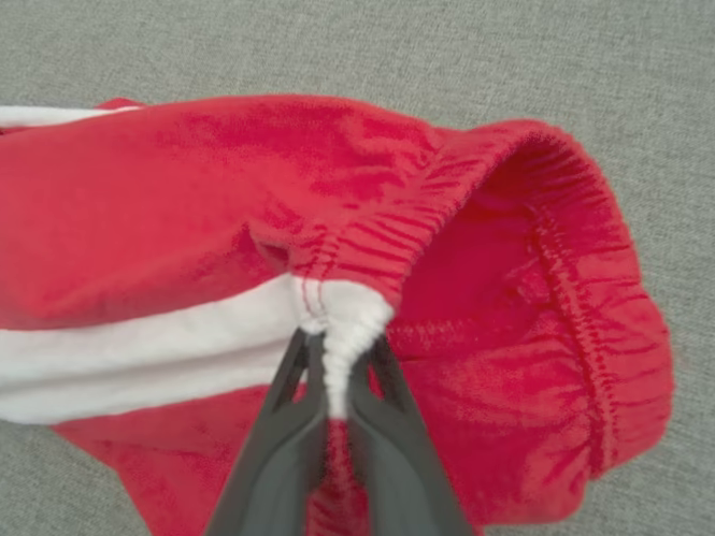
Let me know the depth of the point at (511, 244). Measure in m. 0.125 m.
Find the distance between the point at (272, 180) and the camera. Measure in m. 0.131 m.
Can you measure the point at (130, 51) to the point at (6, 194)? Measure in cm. 12.1 cm.
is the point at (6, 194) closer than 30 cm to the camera Yes.
